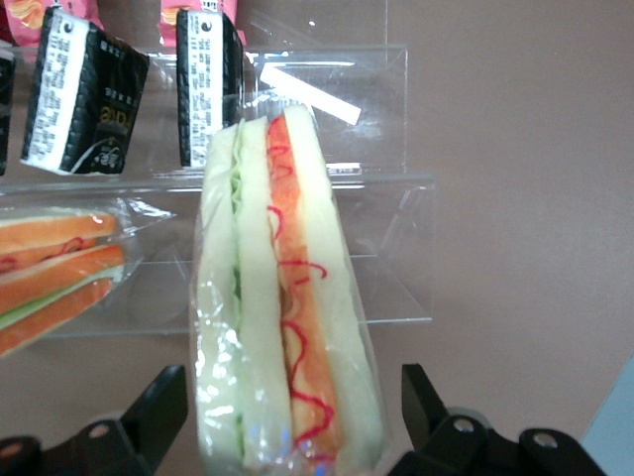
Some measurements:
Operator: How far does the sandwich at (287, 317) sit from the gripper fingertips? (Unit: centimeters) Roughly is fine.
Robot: 5 centimeters
